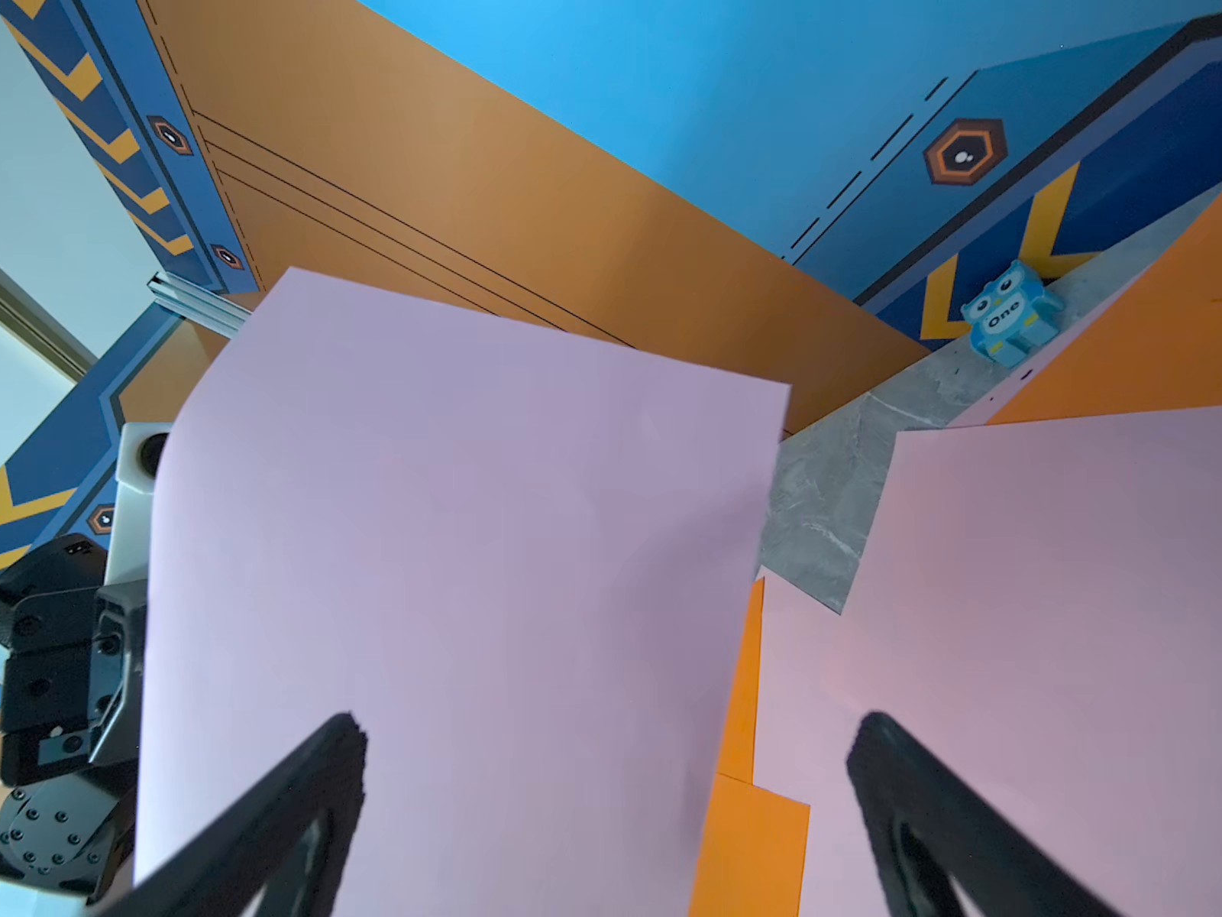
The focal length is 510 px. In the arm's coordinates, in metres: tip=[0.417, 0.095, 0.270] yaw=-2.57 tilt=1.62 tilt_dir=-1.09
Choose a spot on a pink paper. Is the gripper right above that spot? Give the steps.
Pink paper: pixel (1100, 616)
Spot straight below the gripper: right of the image
Offset right in the image ≈ 0.040 m (as if seen from straight overhead; perspective puts the point's pixel left of the landing spot)
Offset up in the image ≈ 0.149 m
Image right, in the arm's axes = (cos(yaw), sin(yaw)) = (cos(-2.57), sin(-2.57)) = (-0.841, -0.541)
Image up, in the arm's axes = (-sin(yaw), cos(yaw)) = (0.541, -0.841)
Move = offset right × image right + offset up × image up = 0.040 × (-0.841, -0.541) + 0.149 × (0.541, -0.841) = (0.047, -0.147) m
New position = tip + move = (0.417, 0.095) + (0.047, -0.147) = (0.464, -0.052) m
Distance to move = √(0.047² + (-0.147)²) = 0.154 m
Lined up (within 0.02 m)? 0.154 ≥ 0.02, so no
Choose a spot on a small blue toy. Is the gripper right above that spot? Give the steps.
Small blue toy: pixel (1013, 310)
Spot straight below the gripper: right of the image
Offset right in the image ≈ 0.169 m (as if seen from straight overhead; perspective puts the point's pixel left of the landing spot)
Offset up in the image ≈ 0.310 m
Image right, in the arm's axes = (cos(yaw), sin(yaw)) = (cos(-2.57), sin(-2.57)) = (-0.841, -0.541)
Image up, in the arm's axes = (-sin(yaw), cos(yaw)) = (0.541, -0.841)
Move = offset right × image right + offset up × image up = 0.169 × (-0.841, -0.541) + 0.310 × (0.541, -0.841) = (0.026, -0.352) m
New position = tip + move = (0.417, 0.095) + (0.026, -0.352) = (0.443, -0.257) m
Distance to move = √(0.026² + (-0.352)²) = 0.353 m
Lined up (within 0.02 m)? 0.353 ≥ 0.02, so no
